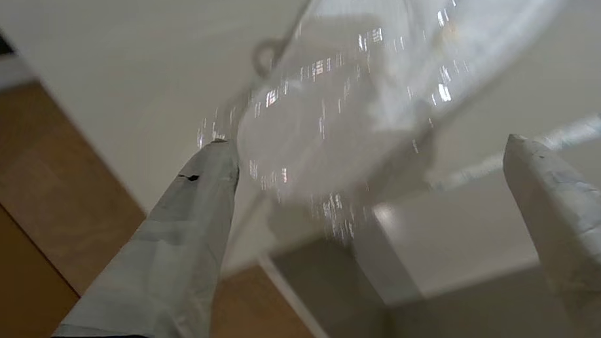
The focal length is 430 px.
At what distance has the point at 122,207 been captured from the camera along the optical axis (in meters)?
1.426

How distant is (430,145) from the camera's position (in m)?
0.301

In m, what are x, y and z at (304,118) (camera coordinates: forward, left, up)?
(0.315, -0.004, 0.037)

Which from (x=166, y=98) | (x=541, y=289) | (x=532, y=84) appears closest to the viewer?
(x=532, y=84)

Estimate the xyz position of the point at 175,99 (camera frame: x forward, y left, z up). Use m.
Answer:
(0.352, 0.100, 0.056)

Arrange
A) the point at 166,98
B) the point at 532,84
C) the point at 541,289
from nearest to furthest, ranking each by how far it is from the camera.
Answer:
the point at 532,84, the point at 166,98, the point at 541,289

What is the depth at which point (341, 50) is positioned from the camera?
292 millimetres

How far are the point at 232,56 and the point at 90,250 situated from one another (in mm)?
1492

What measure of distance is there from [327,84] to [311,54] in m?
0.023

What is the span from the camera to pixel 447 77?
27.8 centimetres

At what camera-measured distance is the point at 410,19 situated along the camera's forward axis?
27.0cm

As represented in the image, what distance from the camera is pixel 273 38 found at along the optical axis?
30.4 centimetres

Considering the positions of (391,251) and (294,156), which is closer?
(294,156)

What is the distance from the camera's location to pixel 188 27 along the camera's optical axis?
32.2 centimetres

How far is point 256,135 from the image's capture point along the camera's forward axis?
12.93 inches

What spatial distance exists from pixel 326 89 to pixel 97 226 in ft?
4.693

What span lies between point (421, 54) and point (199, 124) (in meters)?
0.183

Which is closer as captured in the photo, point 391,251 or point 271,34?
point 271,34

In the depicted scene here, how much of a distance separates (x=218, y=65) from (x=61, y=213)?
4.835 feet

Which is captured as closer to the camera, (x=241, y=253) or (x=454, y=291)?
(x=241, y=253)

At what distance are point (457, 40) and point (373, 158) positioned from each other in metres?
0.101

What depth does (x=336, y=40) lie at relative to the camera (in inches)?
11.41

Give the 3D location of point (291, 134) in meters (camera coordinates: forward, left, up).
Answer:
(0.322, 0.006, 0.026)
